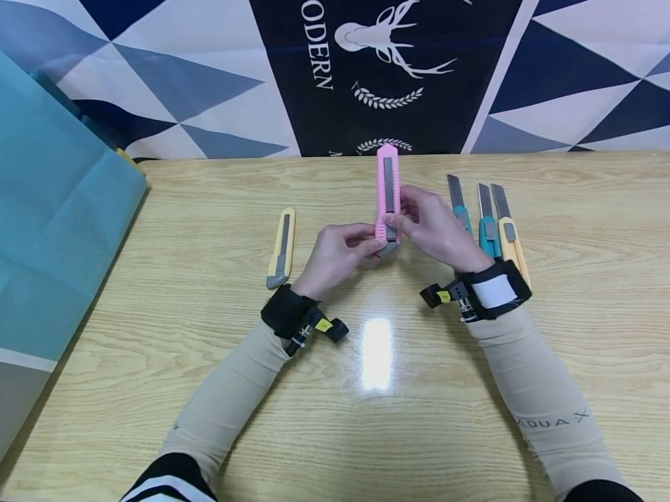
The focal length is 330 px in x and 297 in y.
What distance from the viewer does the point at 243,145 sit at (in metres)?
0.627

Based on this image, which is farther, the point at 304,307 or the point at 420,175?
the point at 420,175

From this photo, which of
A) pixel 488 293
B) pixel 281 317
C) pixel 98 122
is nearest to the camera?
pixel 488 293

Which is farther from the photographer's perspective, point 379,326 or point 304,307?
point 379,326

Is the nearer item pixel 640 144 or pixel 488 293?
pixel 488 293

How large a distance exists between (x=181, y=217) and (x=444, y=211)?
46.5 centimetres

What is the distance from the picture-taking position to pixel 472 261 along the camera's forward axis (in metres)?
0.345

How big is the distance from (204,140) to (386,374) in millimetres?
540

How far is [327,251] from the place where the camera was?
407 mm

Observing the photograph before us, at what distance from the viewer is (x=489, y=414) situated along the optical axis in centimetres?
39.9

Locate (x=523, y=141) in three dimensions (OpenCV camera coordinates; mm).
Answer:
(327, -210, 557)

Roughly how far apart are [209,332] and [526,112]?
0.605 m

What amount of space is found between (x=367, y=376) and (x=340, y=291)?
14.1 centimetres

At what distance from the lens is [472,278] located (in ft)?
1.132

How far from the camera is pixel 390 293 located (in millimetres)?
492

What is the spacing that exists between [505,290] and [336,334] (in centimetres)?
20.7

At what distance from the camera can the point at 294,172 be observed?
0.628 m

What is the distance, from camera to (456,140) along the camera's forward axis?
0.570 meters

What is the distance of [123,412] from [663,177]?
0.912m

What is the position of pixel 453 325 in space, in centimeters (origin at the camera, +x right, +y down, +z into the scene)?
(16.7, 11.5, 45.5)

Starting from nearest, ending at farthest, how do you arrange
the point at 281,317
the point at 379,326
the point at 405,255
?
1. the point at 281,317
2. the point at 379,326
3. the point at 405,255

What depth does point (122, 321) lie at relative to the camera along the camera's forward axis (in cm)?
51.8

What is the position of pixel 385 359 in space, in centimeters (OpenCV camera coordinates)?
(6.9, 16.3, 44.4)
